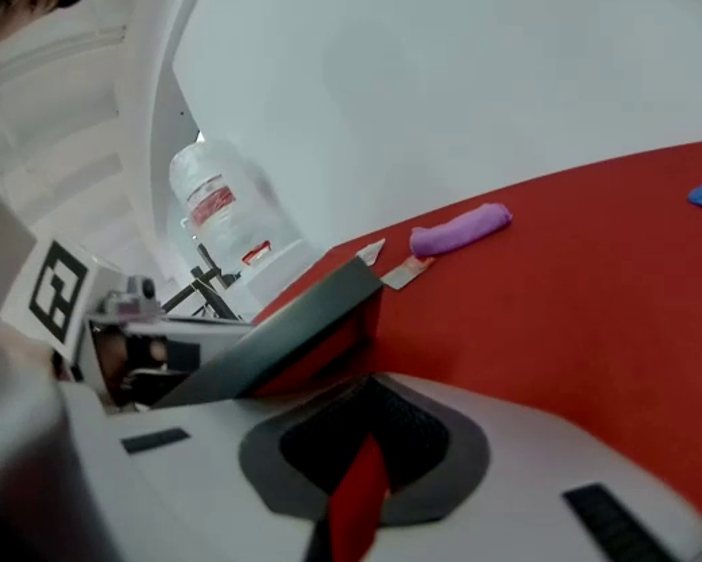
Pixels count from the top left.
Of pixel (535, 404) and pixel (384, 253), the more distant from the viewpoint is pixel (384, 253).
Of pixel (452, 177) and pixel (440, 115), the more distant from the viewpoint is pixel (452, 177).
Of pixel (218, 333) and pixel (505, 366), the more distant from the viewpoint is pixel (218, 333).
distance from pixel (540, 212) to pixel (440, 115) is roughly 29.7 centimeters
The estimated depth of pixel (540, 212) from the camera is 20.4 centimeters.
